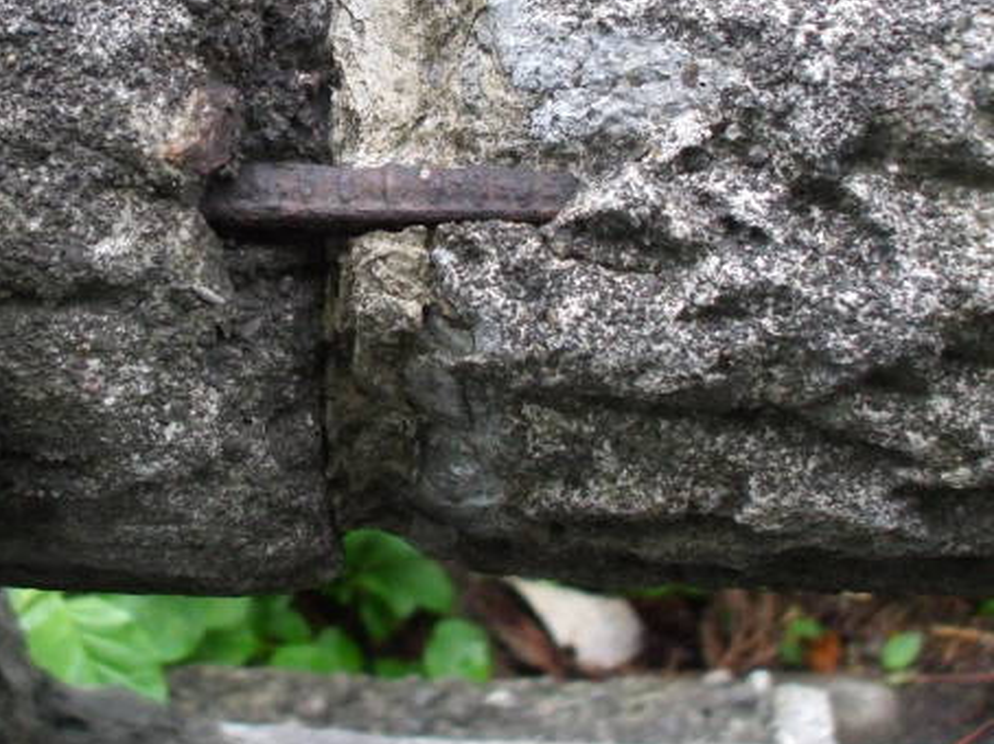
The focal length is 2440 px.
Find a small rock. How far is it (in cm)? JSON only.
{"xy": [585, 622], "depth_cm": 99.1}
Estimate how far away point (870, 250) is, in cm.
50.7
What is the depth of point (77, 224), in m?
0.51
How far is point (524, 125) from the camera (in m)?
0.52
